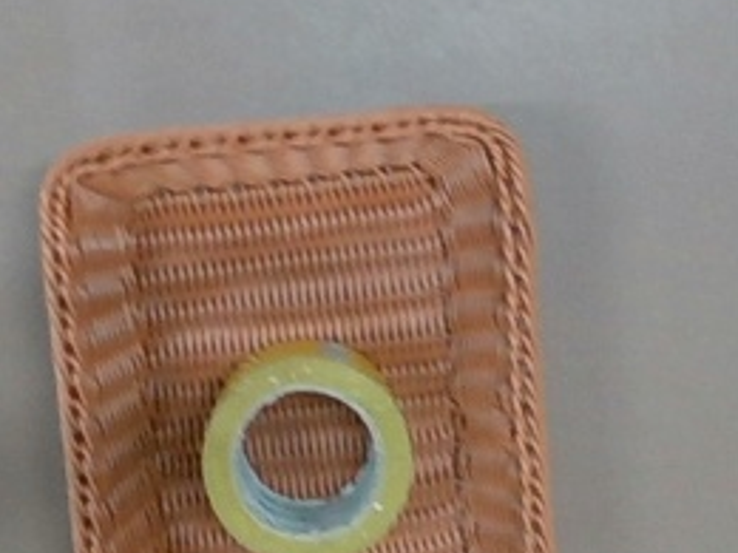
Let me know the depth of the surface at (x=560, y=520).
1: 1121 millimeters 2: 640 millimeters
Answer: 2
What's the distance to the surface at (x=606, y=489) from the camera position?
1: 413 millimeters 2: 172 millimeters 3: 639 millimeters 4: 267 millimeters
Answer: 3
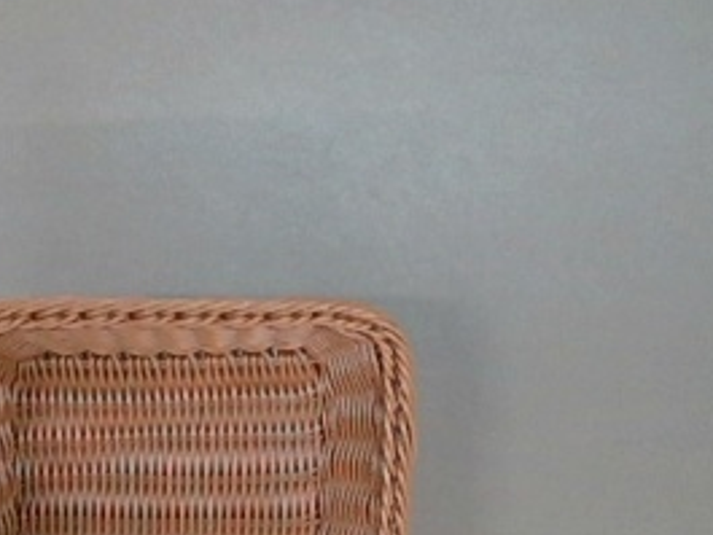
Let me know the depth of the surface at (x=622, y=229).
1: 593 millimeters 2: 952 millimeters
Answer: 1
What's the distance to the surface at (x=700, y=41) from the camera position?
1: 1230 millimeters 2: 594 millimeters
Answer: 2
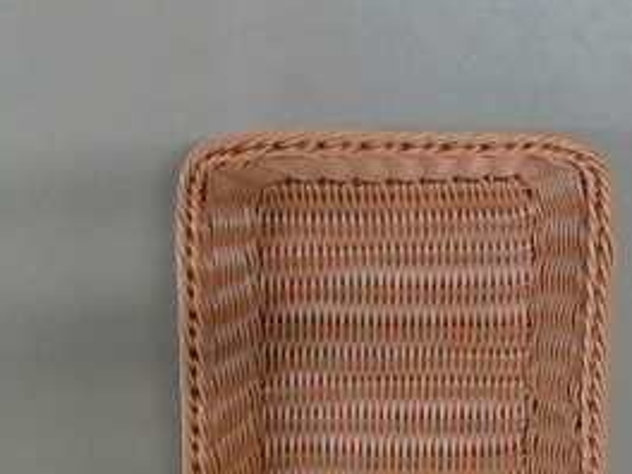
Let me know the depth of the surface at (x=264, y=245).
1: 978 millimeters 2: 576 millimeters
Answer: 2
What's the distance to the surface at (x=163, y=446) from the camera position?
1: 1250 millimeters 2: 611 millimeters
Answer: 2
